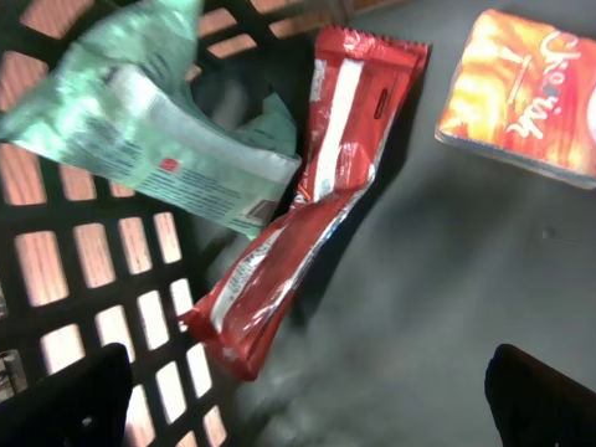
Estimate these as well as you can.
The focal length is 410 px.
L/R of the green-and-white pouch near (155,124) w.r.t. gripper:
left
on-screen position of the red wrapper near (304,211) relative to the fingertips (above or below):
above
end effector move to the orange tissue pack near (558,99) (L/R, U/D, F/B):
right by 9.7 cm, up by 4.7 cm, forward by 8.9 cm
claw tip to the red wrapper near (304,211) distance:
9.7 cm
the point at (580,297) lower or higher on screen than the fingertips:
higher
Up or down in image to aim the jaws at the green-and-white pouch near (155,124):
up
